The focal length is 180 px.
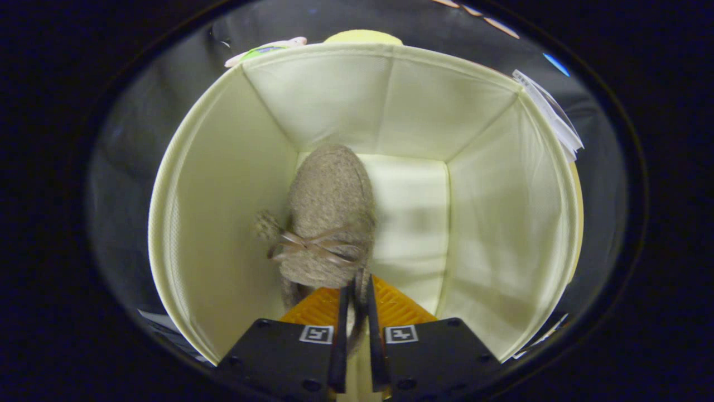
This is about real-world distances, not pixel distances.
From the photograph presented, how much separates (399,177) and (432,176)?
0.151 ft

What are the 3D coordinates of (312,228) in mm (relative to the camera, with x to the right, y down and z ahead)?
(-36, 17, 127)

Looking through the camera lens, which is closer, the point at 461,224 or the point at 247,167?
the point at 247,167

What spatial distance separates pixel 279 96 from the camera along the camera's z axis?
0.385 ft

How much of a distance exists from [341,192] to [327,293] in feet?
0.278

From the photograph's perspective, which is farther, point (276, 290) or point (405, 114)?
point (276, 290)

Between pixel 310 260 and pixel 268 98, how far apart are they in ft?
0.517

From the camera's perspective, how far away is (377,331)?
6.8 centimetres

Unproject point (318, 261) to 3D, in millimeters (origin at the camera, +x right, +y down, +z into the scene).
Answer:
(-29, 41, 117)

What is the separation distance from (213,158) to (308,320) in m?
0.124

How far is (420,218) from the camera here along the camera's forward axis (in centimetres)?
22.2

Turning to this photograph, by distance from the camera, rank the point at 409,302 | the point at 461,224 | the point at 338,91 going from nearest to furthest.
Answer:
the point at 409,302 < the point at 338,91 < the point at 461,224

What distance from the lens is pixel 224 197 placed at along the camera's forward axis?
100mm

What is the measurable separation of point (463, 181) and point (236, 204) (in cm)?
23.3

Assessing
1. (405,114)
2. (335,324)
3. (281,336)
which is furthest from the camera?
(405,114)

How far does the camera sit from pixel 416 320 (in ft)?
0.249

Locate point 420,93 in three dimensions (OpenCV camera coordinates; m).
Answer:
(0.047, -0.105, 0.113)

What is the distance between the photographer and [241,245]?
12.0cm

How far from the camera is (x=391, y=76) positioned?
0.100 metres

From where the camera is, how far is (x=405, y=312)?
0.287 feet

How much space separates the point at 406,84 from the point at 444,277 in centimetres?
25.4

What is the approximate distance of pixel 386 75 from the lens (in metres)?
0.099

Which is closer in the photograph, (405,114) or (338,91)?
(338,91)
